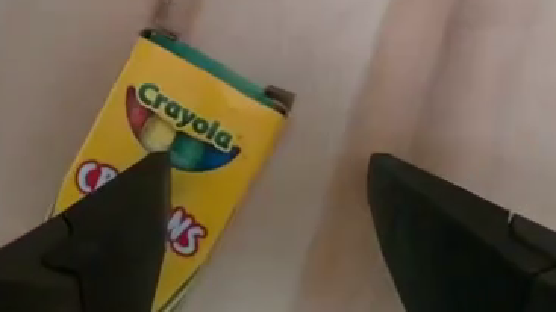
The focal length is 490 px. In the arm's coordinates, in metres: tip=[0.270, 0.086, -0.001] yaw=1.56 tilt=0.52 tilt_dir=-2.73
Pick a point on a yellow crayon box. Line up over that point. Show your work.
Yellow crayon box: pixel (181, 141)
Going straight down, the gripper lands at: (278, 177)
Offset right in the picture ~ -0.019 m
Offset up in the picture ~ 0.009 m
Picture right, in the arm's axes = (cos(yaw), sin(yaw)) = (cos(1.56), sin(1.56)) = (0.011, 1.000)
Picture up, in the arm's axes = (-sin(yaw), cos(yaw)) = (-1.000, 0.011)
Move = offset right * picture right + offset up * picture up = -0.019 * (0.011, 1.000) + 0.009 * (-1.000, 0.011) = (-0.009, -0.019) m
Goal = tip + move = (0.270, 0.086) + (-0.009, -0.019) = (0.261, 0.067) m
Distance to move = sqrt((-0.009)**2 + (-0.019)**2) = 0.021 m
Lined up before moving (within 0.02 m)? 0.021 >= 0.02, so no
